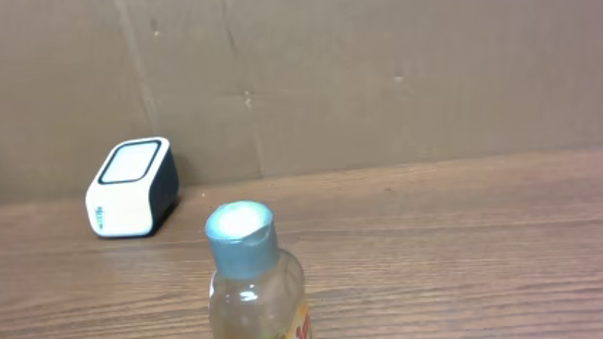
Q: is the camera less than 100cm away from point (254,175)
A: Yes.
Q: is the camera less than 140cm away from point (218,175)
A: Yes.
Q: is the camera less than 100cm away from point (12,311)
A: Yes.
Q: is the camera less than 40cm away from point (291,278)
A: Yes.
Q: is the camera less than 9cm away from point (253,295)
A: No.
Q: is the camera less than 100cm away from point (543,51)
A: Yes.
